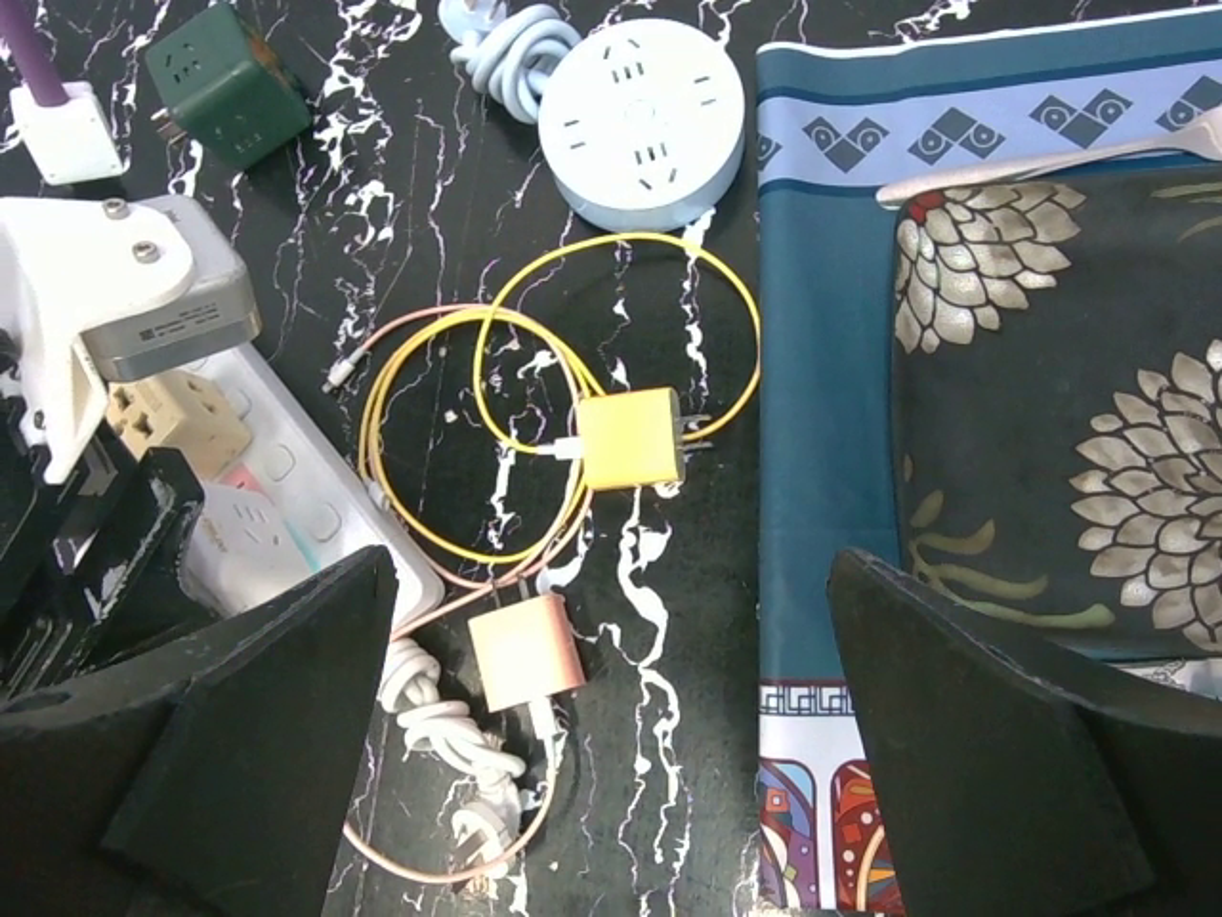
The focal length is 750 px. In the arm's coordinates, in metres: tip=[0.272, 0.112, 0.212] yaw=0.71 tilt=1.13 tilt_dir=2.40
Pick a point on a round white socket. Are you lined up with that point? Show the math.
Round white socket: pixel (642, 109)
Going straight down, the gripper lands at: (720, 614)
Offset right in the picture ~ -0.024 m
Offset up in the picture ~ 0.237 m
Picture right, in the arm's axes = (cos(yaw), sin(yaw)) = (cos(0.71), sin(0.71)) = (0.758, 0.652)
Picture up, in the arm's axes = (-sin(yaw), cos(yaw)) = (-0.652, 0.758)
Move = offset right * picture right + offset up * picture up = -0.024 * (0.758, 0.652) + 0.237 * (-0.652, 0.758) = (-0.173, 0.164) m
New position = tip + move = (0.272, 0.112) + (-0.173, 0.164) = (0.099, 0.276) m
Distance to move = sqrt((-0.173)**2 + 0.164**2) = 0.238 m
Lined up (within 0.02 m)? 0.238 >= 0.02, so no
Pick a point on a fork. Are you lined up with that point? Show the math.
Fork: pixel (1186, 142)
Going straight down, the gripper lands at: (720, 614)
Offset right in the picture ~ 0.214 m
Offset up in the picture ~ 0.200 m
Picture right, in the arm's axes = (cos(yaw), sin(yaw)) = (cos(0.71), sin(0.71)) = (0.758, 0.652)
Picture up, in the arm's axes = (-sin(yaw), cos(yaw)) = (-0.652, 0.758)
Move = offset right * picture right + offset up * picture up = 0.214 * (0.758, 0.652) + 0.200 * (-0.652, 0.758) = (0.032, 0.291) m
New position = tip + move = (0.272, 0.112) + (0.032, 0.291) = (0.304, 0.403) m
Distance to move = sqrt(0.032**2 + 0.291**2) = 0.293 m
Lined up (within 0.02 m)? 0.293 >= 0.02, so no
